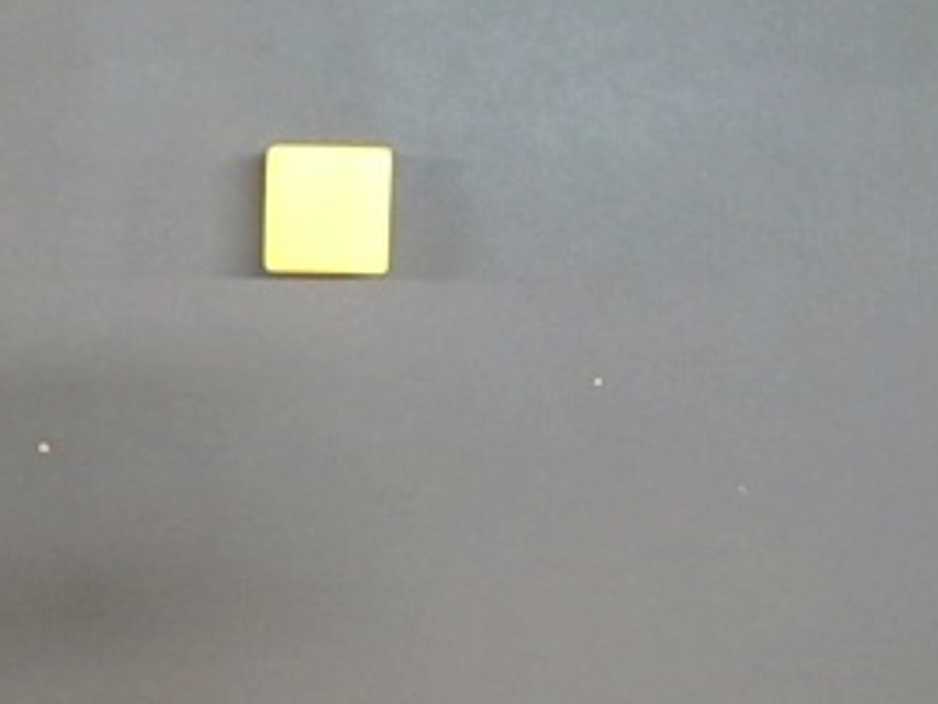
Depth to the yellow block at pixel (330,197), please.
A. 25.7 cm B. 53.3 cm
B.
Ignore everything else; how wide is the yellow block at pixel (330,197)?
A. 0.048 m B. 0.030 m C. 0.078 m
A.
